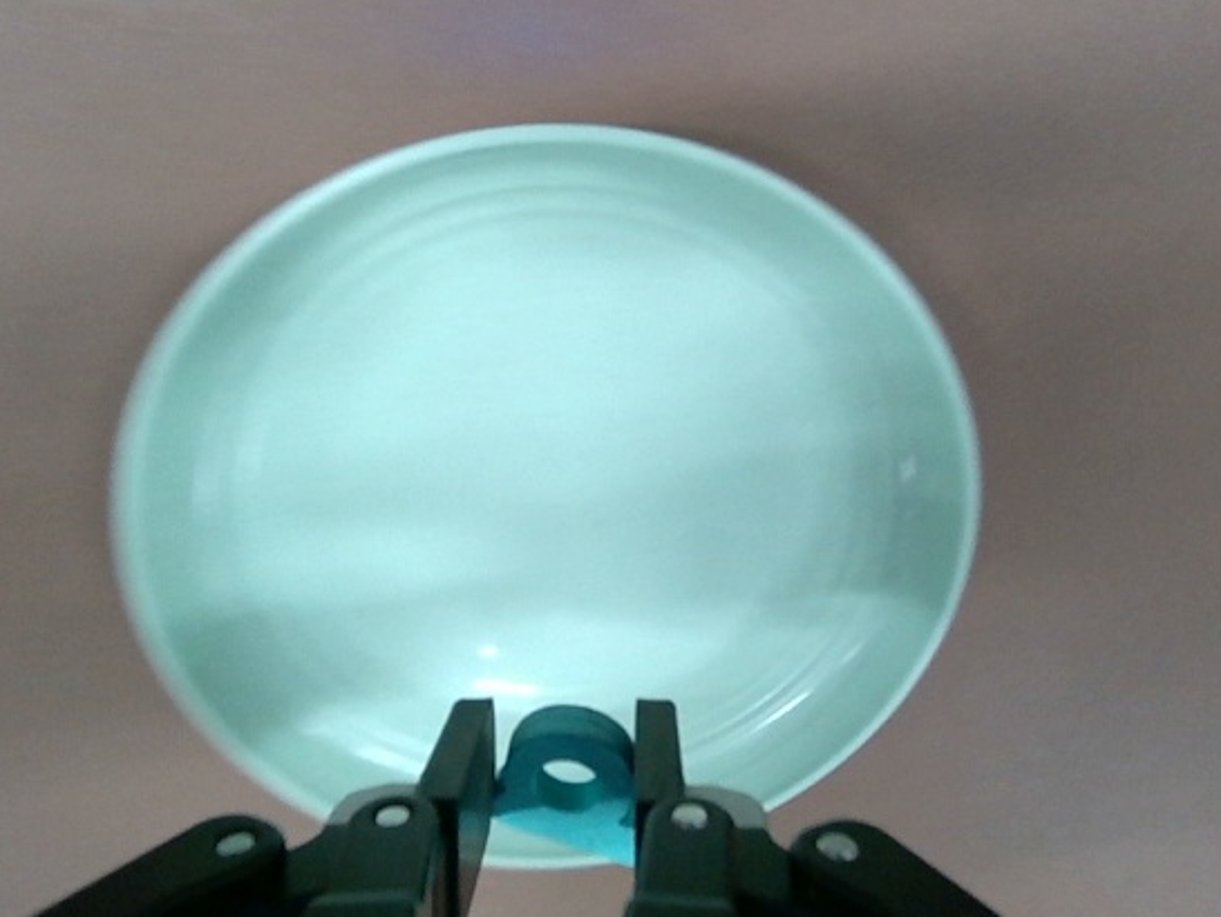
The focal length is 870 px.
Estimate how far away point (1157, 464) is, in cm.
23.7
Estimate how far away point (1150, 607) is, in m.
0.257
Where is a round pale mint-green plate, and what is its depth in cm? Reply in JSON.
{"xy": [546, 412], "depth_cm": 21.2}
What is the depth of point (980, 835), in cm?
29.0
